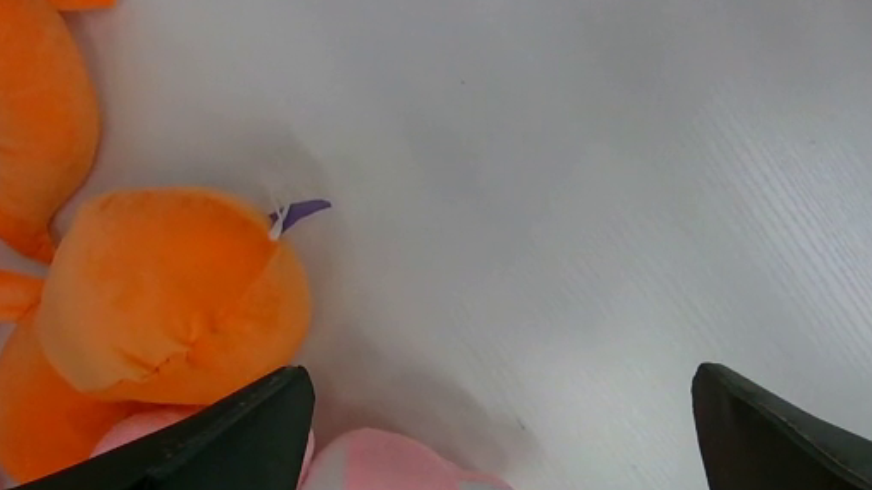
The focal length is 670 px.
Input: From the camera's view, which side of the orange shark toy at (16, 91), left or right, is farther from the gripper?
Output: left
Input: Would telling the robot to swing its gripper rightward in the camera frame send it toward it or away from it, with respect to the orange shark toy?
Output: away from it
